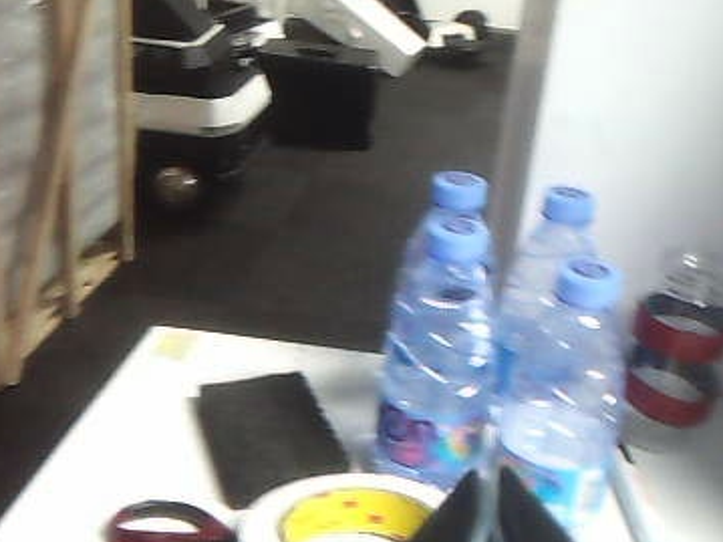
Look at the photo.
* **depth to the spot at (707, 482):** 22.4 inches.
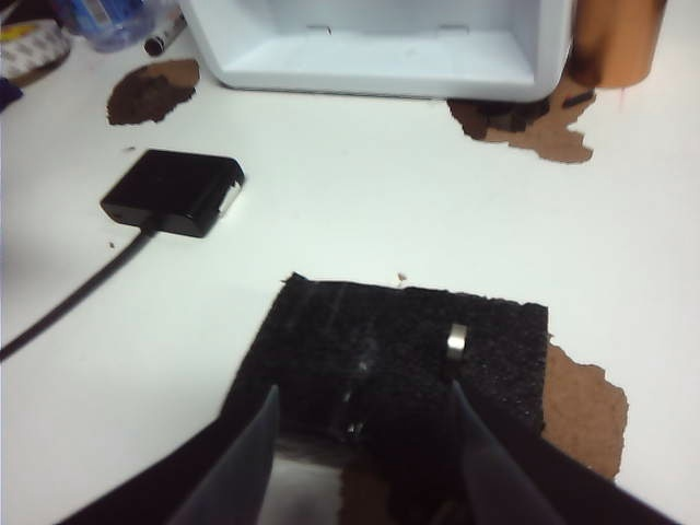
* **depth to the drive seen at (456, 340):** 6.7 inches.
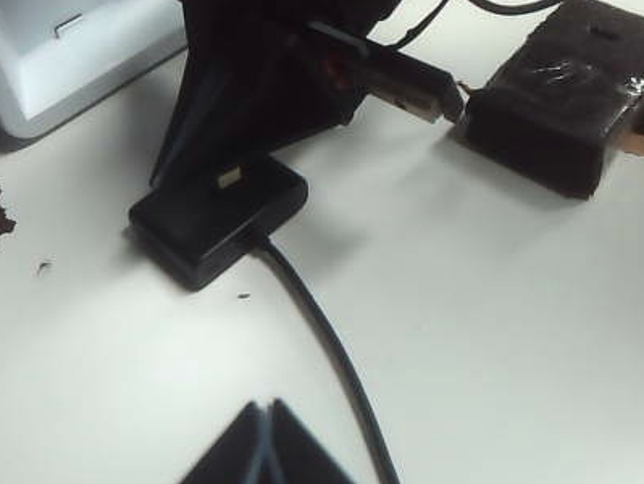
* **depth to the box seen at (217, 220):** 13.2 inches.
